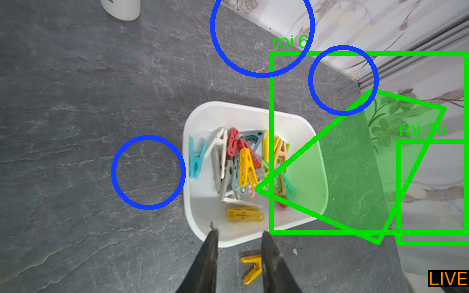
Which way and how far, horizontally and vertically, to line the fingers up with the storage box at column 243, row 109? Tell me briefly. The move is 0.3 in to the right and 1.0 in up.
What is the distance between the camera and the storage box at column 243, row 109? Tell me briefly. 9.2 in, roughly.
